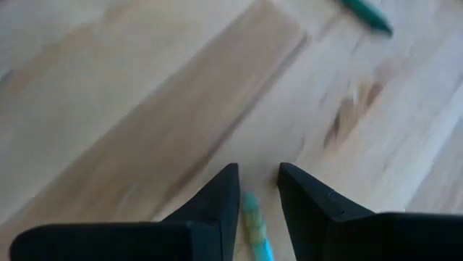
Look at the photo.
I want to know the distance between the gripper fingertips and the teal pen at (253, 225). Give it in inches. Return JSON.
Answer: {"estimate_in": 0.9}
